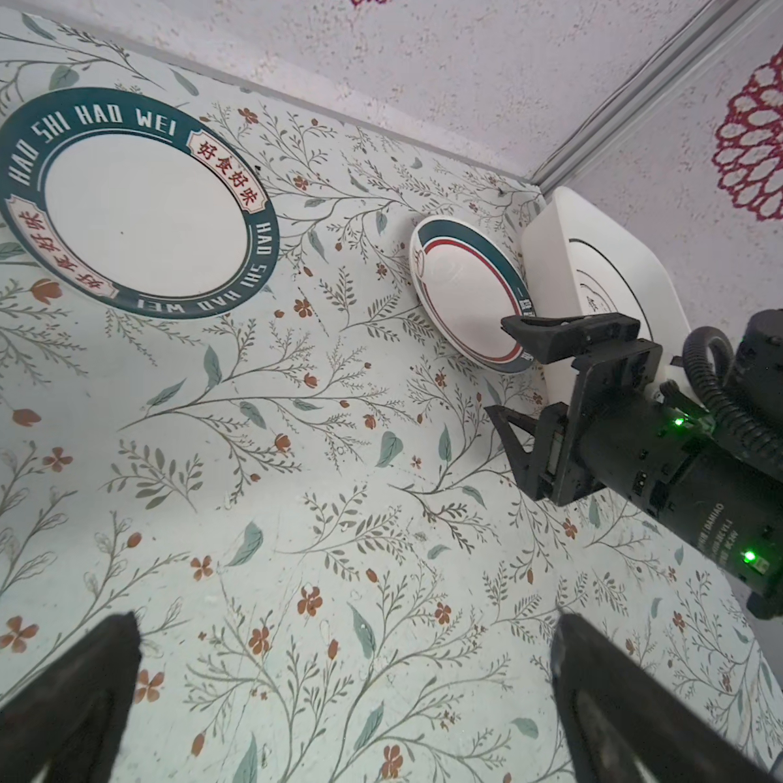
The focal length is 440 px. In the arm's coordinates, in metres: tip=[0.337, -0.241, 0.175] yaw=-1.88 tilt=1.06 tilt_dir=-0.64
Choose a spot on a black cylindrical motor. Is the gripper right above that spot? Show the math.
Black cylindrical motor: at (703, 495)
Where the gripper would land: (188, 640)
Error right in the picture ≈ 0.195 m
Error up in the picture ≈ 0.055 m
Picture right, in the arm's axes = (cos(yaw), sin(yaw)) = (cos(-1.88), sin(-1.88)) = (-0.304, -0.953)
Picture up, in the arm's axes = (-sin(yaw), cos(yaw)) = (0.953, -0.304)
Move = error right · picture right + error up · picture up = 0.195 · (-0.304, -0.953) + 0.055 · (0.953, -0.304) = (-0.007, -0.203) m
Target = tip + move = (0.337, -0.241) + (-0.007, -0.203) = (0.330, -0.444) m
Length of the move = √((-0.007)² + (-0.203)²) = 0.203 m
Lined up (within 0.02 m)? 0.203 ≥ 0.02, so no
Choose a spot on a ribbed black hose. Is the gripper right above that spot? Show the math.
Ribbed black hose: at (771, 447)
Where the gripper would land: (188, 640)
Error right in the picture ≈ 0.174 m
Error up in the picture ≈ 0.061 m
Picture right, in the arm's axes = (cos(yaw), sin(yaw)) = (cos(-1.88), sin(-1.88)) = (-0.304, -0.953)
Picture up, in the arm's axes = (-sin(yaw), cos(yaw)) = (0.953, -0.304)
Move = error right · picture right + error up · picture up = 0.174 · (-0.304, -0.953) + 0.061 · (0.953, -0.304) = (0.005, -0.184) m
Target = tip + move = (0.337, -0.241) + (0.005, -0.184) = (0.342, -0.425) m
Length of the move = √(0.005² + (-0.184)²) = 0.184 m
Lined up (within 0.02 m)? 0.184 ≥ 0.02, so no
